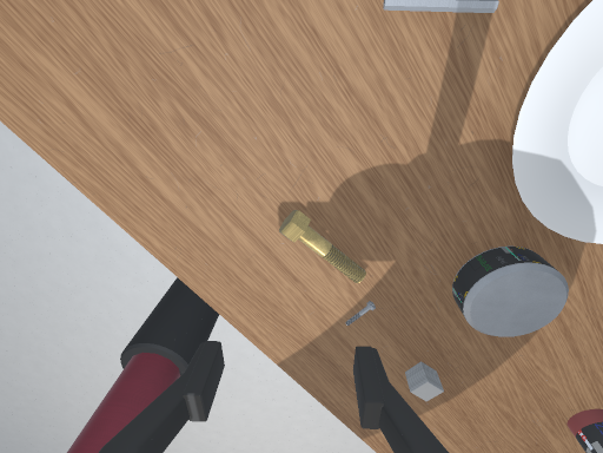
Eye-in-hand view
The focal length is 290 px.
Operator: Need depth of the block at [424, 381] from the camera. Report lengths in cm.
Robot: Along the camera's viewing axis, the block at [424, 381] is 32.4 centimetres out.
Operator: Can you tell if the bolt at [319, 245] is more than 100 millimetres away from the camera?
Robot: yes
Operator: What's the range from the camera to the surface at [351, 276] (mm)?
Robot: The surface at [351, 276] sits 270 millimetres from the camera.
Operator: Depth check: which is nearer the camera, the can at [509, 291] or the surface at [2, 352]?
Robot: Looking at the can at [509, 291] and the surface at [2, 352], what sits nearer the lens is the can at [509, 291].
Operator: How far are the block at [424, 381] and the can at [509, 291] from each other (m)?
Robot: The block at [424, 381] and the can at [509, 291] are 0.147 metres apart.
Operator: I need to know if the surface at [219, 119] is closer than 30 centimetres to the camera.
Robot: yes
